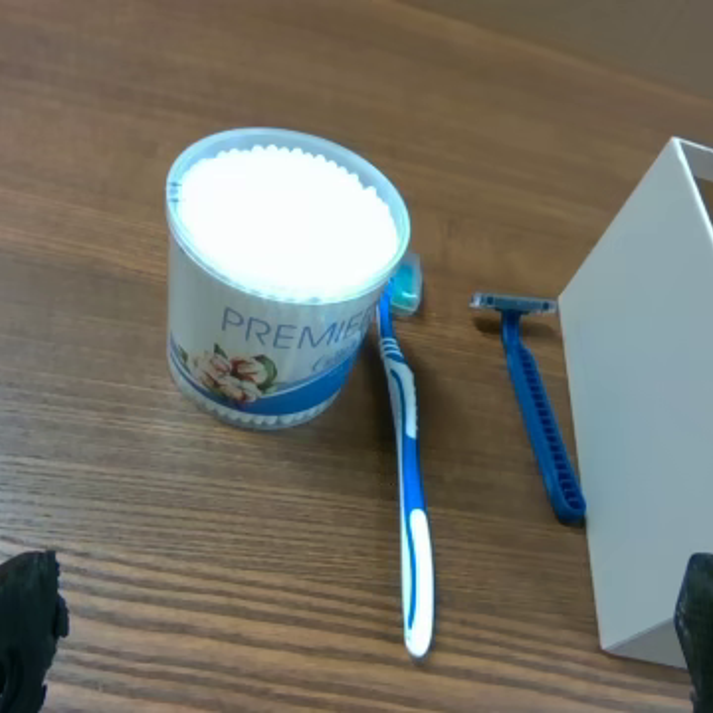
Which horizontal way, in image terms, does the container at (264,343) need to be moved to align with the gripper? Right
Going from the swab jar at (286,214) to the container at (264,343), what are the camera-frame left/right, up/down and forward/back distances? Left 0.7 centimeters, down 4.2 centimeters, back 0.3 centimeters
